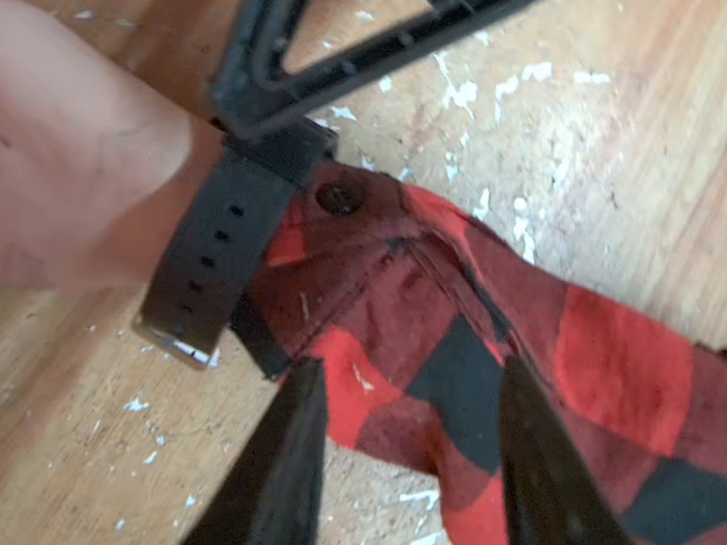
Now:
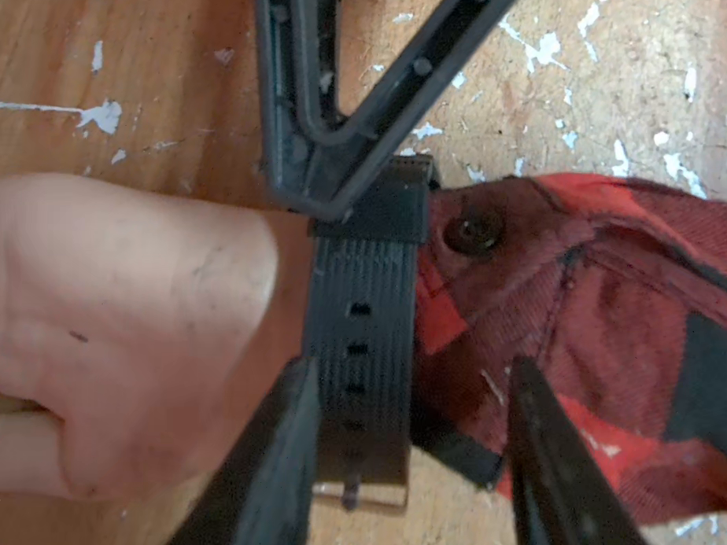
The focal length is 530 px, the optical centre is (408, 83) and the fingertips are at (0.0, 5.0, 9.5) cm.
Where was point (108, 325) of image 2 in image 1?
[33, 143]
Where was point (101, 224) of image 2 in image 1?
[62, 64]
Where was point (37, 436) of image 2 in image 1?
out of view
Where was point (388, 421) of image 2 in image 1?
[221, 296]
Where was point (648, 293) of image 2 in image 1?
[437, 290]
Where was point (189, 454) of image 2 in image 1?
[53, 268]
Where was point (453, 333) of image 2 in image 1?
[293, 258]
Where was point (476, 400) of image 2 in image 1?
[288, 312]
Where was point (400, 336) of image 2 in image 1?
[255, 242]
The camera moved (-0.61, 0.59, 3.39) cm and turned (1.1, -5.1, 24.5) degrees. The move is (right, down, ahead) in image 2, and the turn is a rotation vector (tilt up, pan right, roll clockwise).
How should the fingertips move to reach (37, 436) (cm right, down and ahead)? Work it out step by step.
Match in image 1: out of view, so can't triangulate
Depth by eye ≈ 14.7 cm
Right of the camera ≈ -10.3 cm
Down from the camera ≈ 9.2 cm
Offset = (right, down, depth) - fingertips = (-10.3, 9.2, 14.7) - (0.0, 5.0, 9.5) = (-10.3, 4.2, 5.2) cm
Between the fingers? no
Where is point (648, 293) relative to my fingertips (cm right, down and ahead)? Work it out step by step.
Match in image 1: (437, 290)
Lens distortion: small, but non-square pixels can throw off triangulation
Depth by eye ≈ 11.3 cm
Right of the camera ≈ 5.1 cm
Down from the camera ≈ 4.2 cm
Offset = (right, down, depth) - fingertips = (5.1, 4.2, 11.3) - (0.0, 5.0, 9.5) = (5.1, -0.8, 1.8) cm
Between the fingers? no
